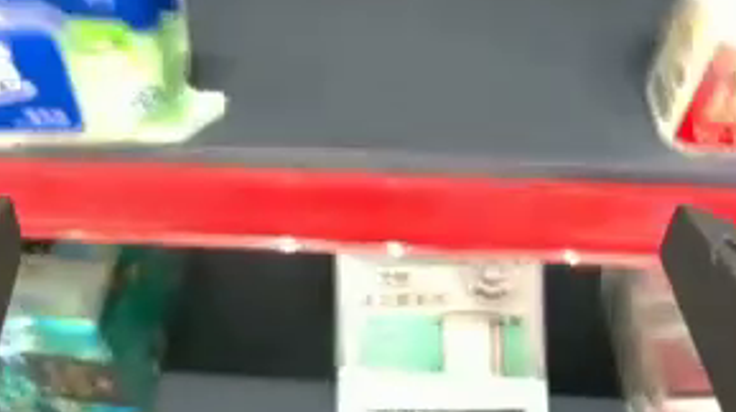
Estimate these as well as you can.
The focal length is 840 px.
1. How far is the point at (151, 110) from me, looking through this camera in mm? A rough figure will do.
Close to 377 millimeters.
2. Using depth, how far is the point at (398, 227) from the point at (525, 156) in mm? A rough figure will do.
Roughly 67 millimeters in a straight line.
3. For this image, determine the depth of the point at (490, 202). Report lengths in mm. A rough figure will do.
I'd say 396 millimeters.
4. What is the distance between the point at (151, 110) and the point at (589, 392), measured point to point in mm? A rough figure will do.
Roughly 539 millimeters in a straight line.
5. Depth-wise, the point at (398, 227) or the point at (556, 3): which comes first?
The point at (398, 227).
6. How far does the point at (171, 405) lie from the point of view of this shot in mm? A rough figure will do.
Its depth is about 718 millimeters.
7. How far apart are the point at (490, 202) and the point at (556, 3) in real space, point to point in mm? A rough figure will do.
The distance is about 139 millimeters.
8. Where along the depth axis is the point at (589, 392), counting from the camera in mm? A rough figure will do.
I'd say 773 millimeters.
